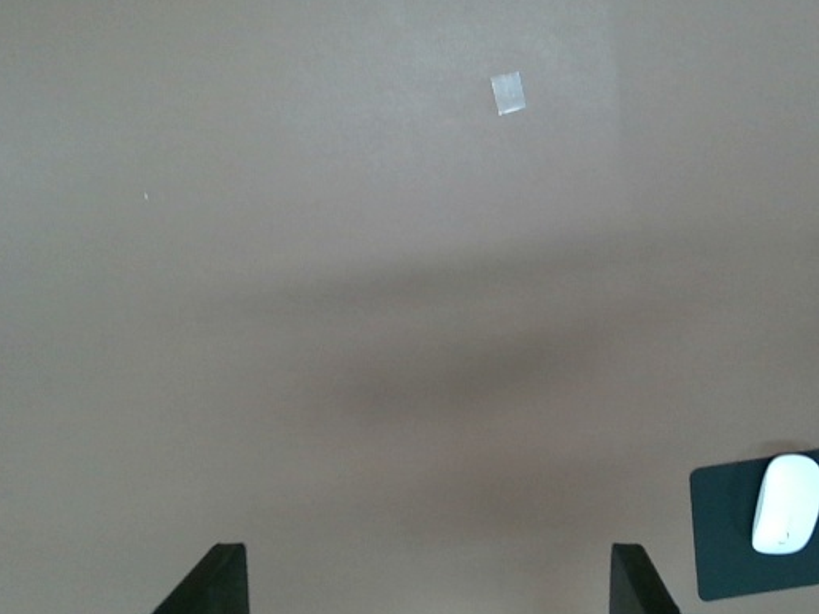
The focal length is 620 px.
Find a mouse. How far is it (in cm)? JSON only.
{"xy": [789, 500], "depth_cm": 60.7}
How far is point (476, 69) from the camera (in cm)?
51.0
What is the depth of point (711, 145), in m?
0.530
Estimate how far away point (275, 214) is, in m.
0.542
